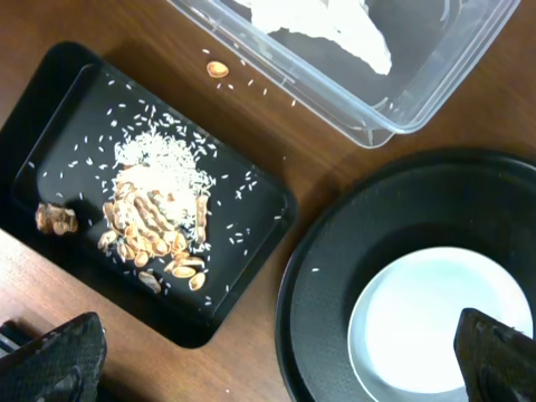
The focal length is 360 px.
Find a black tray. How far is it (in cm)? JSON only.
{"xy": [77, 87], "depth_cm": 36.4}
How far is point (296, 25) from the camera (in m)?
0.343
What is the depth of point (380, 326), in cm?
38.7
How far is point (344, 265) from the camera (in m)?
0.380
